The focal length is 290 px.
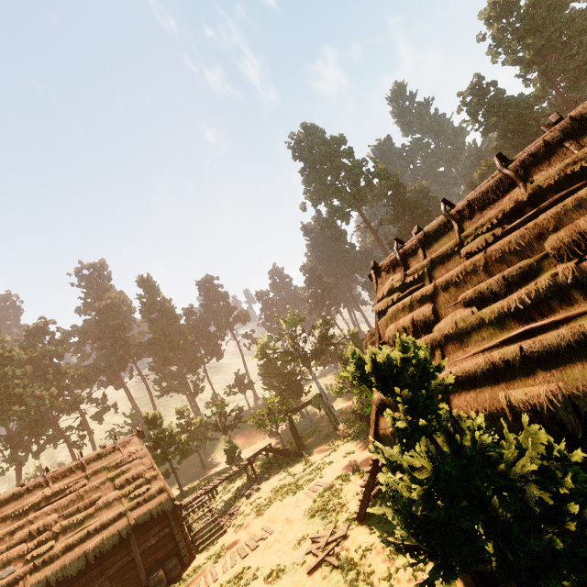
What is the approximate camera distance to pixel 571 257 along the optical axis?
5348mm

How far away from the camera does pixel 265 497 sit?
19.0 meters

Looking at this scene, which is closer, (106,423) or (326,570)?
(326,570)

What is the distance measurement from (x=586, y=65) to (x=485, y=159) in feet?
101

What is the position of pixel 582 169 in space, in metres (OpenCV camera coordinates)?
(5.93, -2.55, 6.02)

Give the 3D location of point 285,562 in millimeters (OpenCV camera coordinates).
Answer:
(-290, 10025, 10930)

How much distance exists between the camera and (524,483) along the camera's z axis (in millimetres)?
3576

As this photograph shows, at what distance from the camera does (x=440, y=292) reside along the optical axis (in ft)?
25.6

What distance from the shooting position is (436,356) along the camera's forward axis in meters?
6.96

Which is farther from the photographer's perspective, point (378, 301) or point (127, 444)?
point (127, 444)

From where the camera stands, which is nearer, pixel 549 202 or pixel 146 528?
pixel 549 202

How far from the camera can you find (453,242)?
8.13 meters

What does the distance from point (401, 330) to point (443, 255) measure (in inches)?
98.2

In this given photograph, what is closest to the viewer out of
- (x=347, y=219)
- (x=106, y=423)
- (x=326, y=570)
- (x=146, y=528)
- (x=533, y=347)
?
(x=533, y=347)

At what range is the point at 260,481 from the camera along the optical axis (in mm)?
21750

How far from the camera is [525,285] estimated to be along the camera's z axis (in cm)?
595

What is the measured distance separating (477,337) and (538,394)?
172cm

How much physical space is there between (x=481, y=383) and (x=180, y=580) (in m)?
17.6

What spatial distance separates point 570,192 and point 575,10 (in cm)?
7624

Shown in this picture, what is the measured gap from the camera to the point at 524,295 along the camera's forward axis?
18.6 feet

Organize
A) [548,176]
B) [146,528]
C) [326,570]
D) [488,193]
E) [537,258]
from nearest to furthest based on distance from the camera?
[537,258] < [548,176] < [488,193] < [326,570] < [146,528]

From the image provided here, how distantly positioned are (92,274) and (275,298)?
133ft

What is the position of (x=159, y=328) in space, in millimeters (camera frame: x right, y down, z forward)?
(-24922, 6550, 54438)
